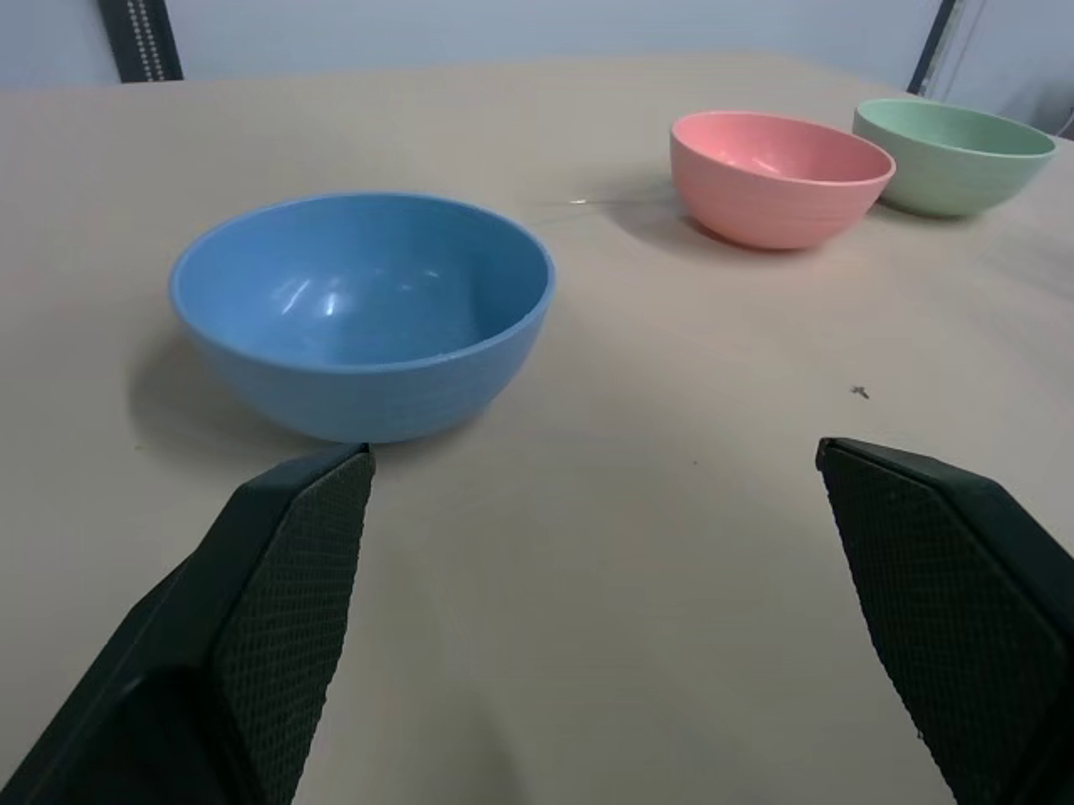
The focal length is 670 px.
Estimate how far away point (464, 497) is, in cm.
22.5
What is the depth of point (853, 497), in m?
0.093
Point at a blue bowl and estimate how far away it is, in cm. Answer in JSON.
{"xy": [363, 312], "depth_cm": 28.5}
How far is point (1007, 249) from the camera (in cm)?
42.6
